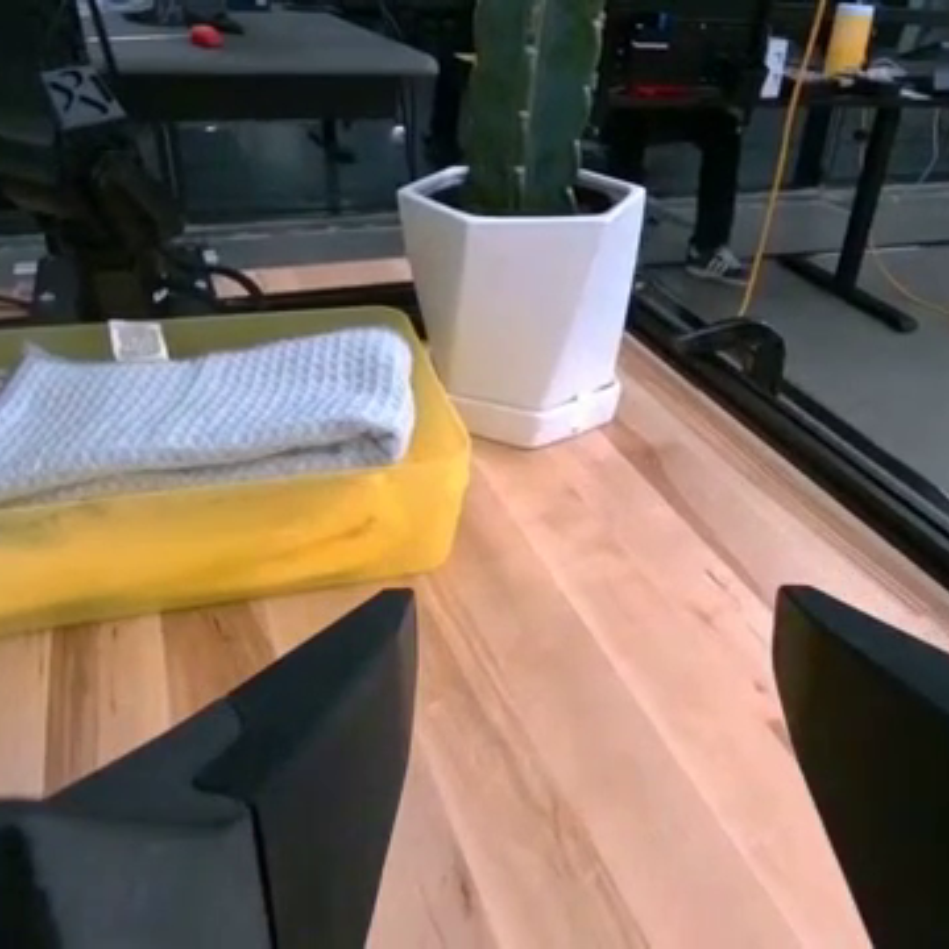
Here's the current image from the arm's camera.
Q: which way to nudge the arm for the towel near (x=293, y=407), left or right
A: Confirmed: left.
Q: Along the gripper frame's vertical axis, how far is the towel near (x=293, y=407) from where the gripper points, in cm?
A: You'd move 4.9 cm down.
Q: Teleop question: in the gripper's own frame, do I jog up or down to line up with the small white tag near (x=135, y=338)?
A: The gripper should go down.
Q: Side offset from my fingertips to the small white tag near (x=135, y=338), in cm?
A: Probably 20.5 cm left.
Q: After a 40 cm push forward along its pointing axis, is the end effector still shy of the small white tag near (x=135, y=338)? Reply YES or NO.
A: NO
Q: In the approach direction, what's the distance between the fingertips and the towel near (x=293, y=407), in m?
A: Around 0.271 m forward.
